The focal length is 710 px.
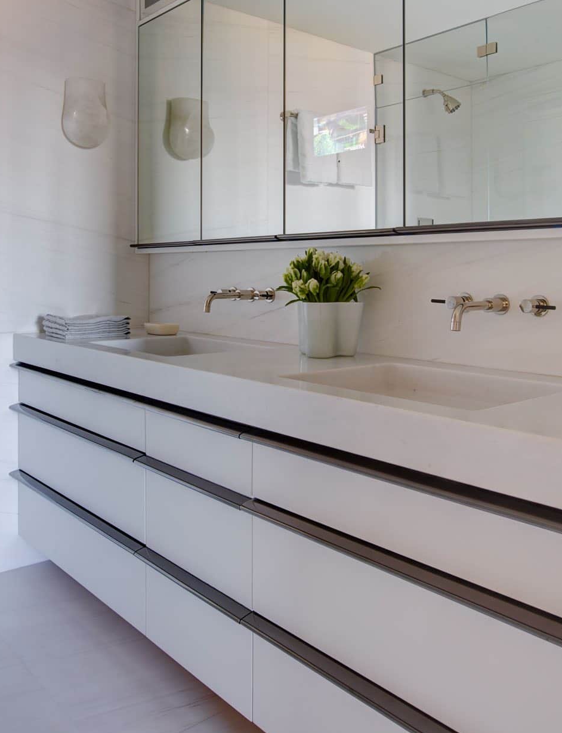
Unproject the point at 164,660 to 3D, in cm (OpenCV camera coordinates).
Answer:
(-33, 83, 207)

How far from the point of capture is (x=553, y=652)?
1019mm

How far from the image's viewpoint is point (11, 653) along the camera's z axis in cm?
209

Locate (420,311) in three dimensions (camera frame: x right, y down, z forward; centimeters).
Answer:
(37, -15, 193)

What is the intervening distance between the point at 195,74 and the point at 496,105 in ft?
4.11

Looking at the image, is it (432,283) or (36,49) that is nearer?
(432,283)

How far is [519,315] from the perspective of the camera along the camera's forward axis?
171 cm

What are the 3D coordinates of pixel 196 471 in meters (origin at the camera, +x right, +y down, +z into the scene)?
(-0.20, 0.24, 1.70)

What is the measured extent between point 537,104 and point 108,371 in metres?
1.29

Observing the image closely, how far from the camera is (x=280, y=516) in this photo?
145cm

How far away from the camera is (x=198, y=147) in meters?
2.47

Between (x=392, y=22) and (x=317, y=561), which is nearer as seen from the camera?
(x=317, y=561)

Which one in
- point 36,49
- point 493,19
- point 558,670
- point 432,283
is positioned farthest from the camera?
point 36,49

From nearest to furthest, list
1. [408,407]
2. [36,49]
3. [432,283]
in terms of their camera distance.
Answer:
[408,407], [432,283], [36,49]

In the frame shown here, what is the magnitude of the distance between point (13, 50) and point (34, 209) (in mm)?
575

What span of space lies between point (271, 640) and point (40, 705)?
763 millimetres

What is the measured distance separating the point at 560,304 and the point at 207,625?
3.57ft

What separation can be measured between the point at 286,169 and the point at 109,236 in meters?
1.00

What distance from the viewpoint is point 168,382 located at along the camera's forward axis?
175 centimetres

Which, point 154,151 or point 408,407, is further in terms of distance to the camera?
point 154,151

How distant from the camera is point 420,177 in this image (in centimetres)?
177

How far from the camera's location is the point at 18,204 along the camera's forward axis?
2548mm

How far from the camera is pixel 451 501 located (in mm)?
1135
